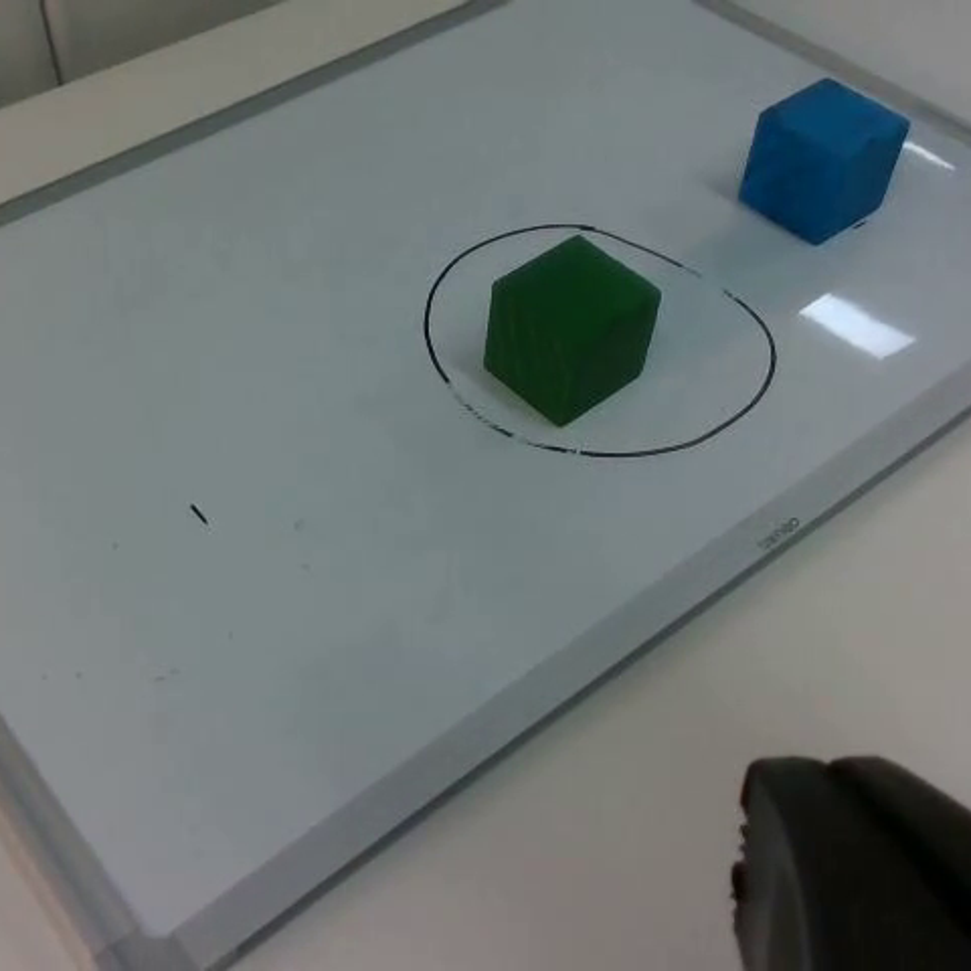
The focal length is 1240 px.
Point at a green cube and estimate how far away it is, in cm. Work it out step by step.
Location: (571, 328)
Edge pixels: (515, 390), (620, 262)
Apparent size = sqrt((620 - 515)^2 + (390 - 262)^2) = 166 px
Real size ≈ 6.8 cm
Depth = focal length * real size / apparent size = 1240 * 6.8 / 166 = 50.8 cm
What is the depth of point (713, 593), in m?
0.47
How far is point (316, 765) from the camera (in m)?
0.43
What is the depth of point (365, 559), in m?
0.48
